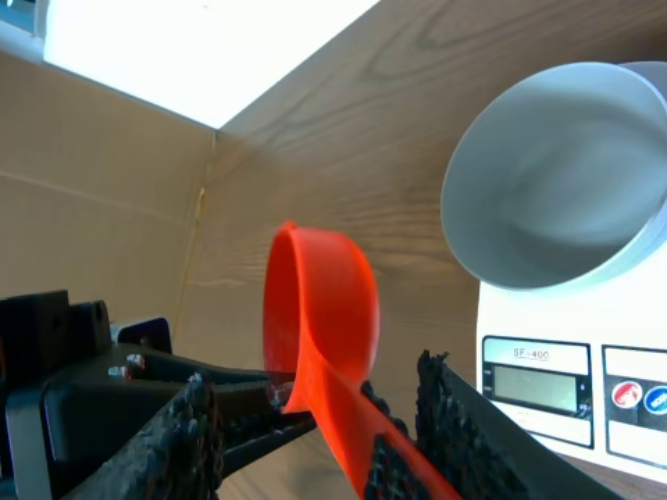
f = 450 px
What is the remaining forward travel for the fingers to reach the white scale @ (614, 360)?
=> around 12 centimeters
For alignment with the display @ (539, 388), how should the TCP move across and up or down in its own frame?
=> 14 centimeters right / 11 centimeters down
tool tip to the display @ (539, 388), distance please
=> around 23 centimeters
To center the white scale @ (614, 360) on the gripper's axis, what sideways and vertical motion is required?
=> 16 centimeters right / 8 centimeters down
